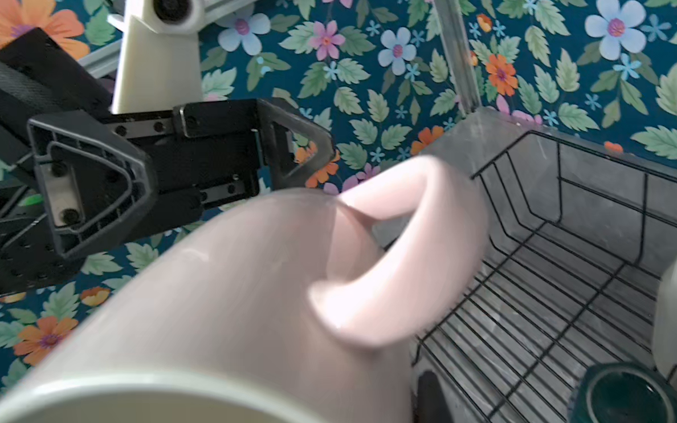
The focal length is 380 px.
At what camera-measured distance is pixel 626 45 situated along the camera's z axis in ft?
1.469

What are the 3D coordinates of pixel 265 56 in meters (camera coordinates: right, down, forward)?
(-0.122, -0.255, 0.672)

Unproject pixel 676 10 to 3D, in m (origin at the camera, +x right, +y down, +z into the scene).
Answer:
(0.388, -0.214, 0.373)

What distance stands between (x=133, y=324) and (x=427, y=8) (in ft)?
2.627

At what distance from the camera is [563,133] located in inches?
24.87

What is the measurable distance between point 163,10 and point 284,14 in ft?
1.544

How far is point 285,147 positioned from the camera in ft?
0.893

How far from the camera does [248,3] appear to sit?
1.961 feet

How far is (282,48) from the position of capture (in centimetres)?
67.5

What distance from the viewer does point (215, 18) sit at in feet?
1.943

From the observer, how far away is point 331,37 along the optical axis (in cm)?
69.5

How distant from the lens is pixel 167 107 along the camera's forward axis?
0.259 meters

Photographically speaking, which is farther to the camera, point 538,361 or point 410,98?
point 410,98

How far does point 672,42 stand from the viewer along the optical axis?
1.298ft

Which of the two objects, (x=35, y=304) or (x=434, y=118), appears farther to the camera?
(x=434, y=118)

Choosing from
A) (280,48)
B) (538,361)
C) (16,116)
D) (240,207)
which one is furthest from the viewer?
(280,48)

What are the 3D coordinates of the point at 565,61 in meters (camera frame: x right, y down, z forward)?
(0.362, -0.222, 0.550)

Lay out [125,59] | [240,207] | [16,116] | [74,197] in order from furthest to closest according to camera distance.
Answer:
[16,116], [125,59], [74,197], [240,207]

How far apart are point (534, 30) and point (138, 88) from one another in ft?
1.919

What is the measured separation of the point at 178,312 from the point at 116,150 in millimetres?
141

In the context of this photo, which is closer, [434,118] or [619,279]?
[619,279]

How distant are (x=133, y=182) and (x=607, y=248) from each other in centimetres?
50.3

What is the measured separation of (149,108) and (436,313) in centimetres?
24.3
